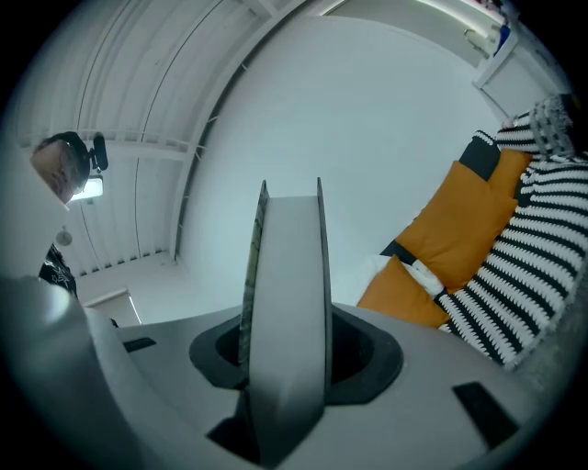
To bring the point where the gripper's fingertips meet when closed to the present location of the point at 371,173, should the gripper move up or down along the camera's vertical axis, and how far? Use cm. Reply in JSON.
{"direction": "up", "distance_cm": 37.4}

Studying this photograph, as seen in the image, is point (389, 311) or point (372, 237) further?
point (372, 237)

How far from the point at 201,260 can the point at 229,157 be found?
3.721ft

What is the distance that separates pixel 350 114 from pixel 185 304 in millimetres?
2923

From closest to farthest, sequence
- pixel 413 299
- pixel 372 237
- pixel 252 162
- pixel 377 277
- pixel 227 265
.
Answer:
pixel 413 299, pixel 377 277, pixel 372 237, pixel 252 162, pixel 227 265

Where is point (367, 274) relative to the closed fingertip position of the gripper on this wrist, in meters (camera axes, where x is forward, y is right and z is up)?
(0.505, 0.367, -0.141)

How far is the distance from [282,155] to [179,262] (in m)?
2.096

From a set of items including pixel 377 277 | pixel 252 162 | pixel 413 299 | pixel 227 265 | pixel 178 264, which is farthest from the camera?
pixel 178 264

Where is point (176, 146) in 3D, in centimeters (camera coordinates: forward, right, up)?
(117.2, -135.2, 103.5)

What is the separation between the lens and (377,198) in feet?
2.091

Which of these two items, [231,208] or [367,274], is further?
[231,208]

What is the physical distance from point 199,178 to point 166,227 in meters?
1.151

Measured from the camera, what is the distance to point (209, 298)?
58.43 inches

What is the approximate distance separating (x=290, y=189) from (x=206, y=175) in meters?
0.953

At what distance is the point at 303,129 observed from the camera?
2.406 ft

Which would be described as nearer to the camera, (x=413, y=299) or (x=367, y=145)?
(x=413, y=299)

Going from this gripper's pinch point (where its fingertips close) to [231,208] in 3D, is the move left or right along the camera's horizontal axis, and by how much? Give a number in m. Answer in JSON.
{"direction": "left", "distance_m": 0.489}

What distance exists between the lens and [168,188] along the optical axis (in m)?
1.392

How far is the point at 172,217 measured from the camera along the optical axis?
1632 millimetres

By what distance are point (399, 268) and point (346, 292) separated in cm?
27.1

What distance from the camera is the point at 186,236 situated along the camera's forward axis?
150.4 centimetres

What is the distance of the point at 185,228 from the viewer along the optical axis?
4.898 feet

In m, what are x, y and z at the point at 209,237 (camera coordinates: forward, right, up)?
(1.261, -0.822, -0.024)

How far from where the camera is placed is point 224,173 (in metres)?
1.059

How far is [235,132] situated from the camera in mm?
956

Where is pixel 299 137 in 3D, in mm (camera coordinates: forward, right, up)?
(752, 45, 603)

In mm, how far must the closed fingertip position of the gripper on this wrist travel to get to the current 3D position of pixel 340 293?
669
